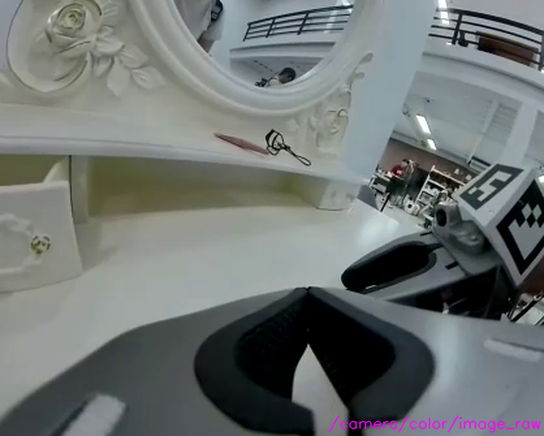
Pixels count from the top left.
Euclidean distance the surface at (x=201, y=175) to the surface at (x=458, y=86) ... 348cm
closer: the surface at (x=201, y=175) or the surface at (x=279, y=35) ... The surface at (x=201, y=175)
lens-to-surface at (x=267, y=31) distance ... 382cm
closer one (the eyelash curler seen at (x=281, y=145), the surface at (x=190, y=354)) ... The surface at (x=190, y=354)
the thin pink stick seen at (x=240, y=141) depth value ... 27cm
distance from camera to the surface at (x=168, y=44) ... 18cm
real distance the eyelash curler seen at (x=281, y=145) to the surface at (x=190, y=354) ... 34cm
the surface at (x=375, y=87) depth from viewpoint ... 48cm
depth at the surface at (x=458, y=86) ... 161cm
